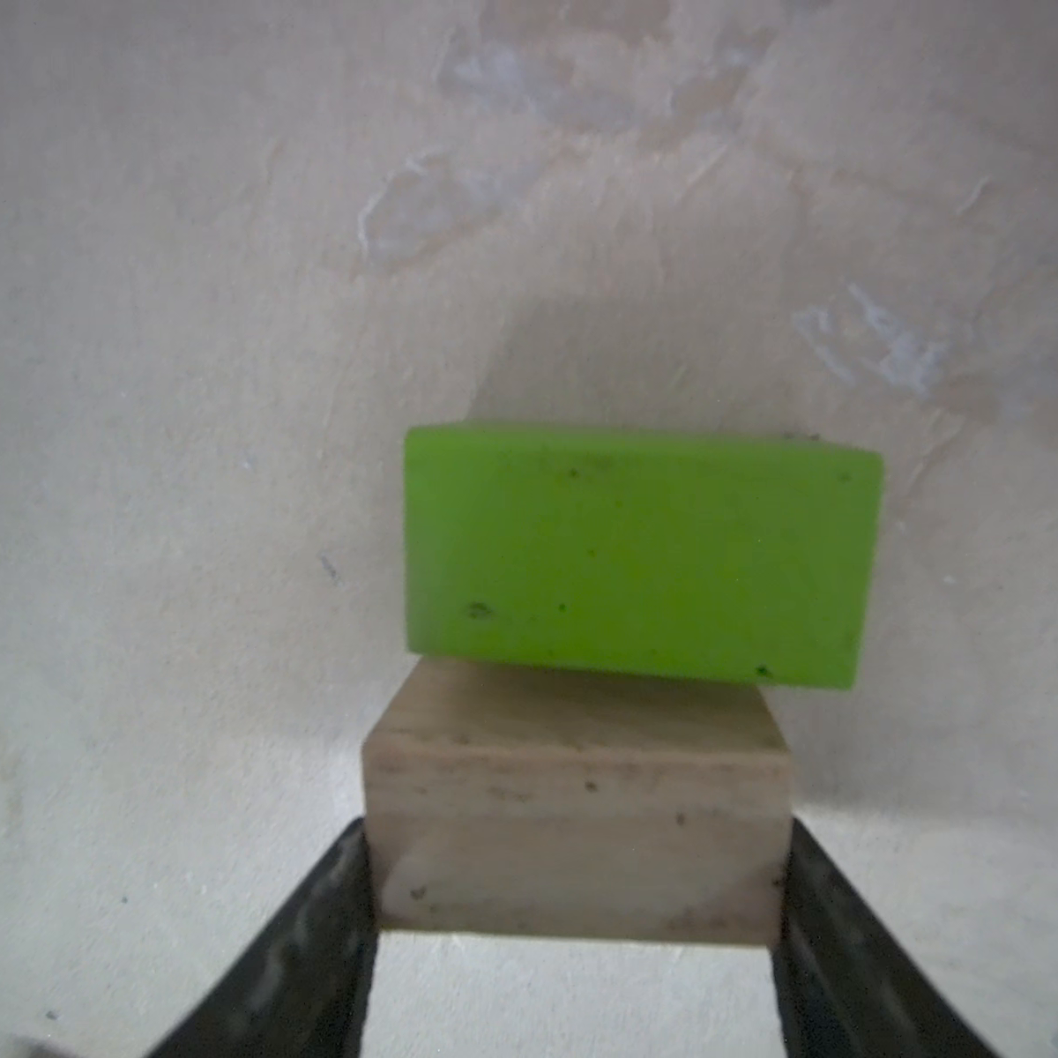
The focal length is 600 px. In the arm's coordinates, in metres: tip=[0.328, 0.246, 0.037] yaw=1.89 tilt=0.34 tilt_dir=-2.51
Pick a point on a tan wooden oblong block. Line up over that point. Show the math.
Tan wooden oblong block: at (579, 802)
Going straight down, the gripper lands at: (567, 860)
Offset right in the image ≈ 0.003 m
Offset up in the image ≈ 0.016 m
Image right, in the arm's axes = (cos(yaw), sin(yaw)) = (cos(1.89), sin(1.89)) = (-0.314, 0.949)
Image up, in the arm's axes = (-sin(yaw), cos(yaw)) = (-0.949, -0.314)
Move = offset right × image right + offset up × image up = 0.003 × (-0.314, 0.949) + 0.016 × (-0.949, -0.314) = (-0.016, -0.002) m
Target = tip + move = (0.328, 0.246) + (-0.016, -0.002) = (0.312, 0.244) m
Length of the move = √((-0.016)² + (-0.002)²) = 0.016 m
Lined up to begin with (within 0.02 m)? 0.016 < 0.02, so yes
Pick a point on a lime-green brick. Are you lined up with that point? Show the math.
Lime-green brick: at (597, 548)
Going straight down, the gripper lands at: (567, 860)
Offset right in the image ≈ 0.006 m
Offset up in the image ≈ 0.049 m
Image right, in the arm's axes = (cos(yaw), sin(yaw)) = (cos(1.89), sin(1.89)) = (-0.314, 0.949)
Image up, in the arm's axes = (-sin(yaw), cos(yaw)) = (-0.949, -0.314)
Move = offset right × image right + offset up × image up = 0.006 × (-0.314, 0.949) + 0.049 × (-0.949, -0.314) = (-0.048, -0.010) m
Target = tip + move = (0.328, 0.246) + (-0.048, -0.010) = (0.280, 0.236) m
Length of the move = √((-0.048)² + (-0.010)²) = 0.049 m
Lined up (within 0.02 m)? 0.049 ≥ 0.02, so no
